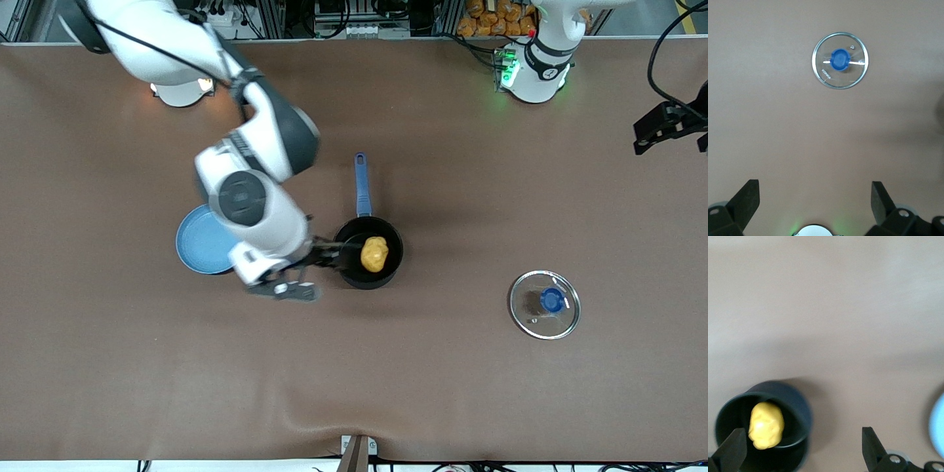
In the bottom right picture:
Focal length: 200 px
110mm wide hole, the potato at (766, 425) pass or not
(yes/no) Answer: yes
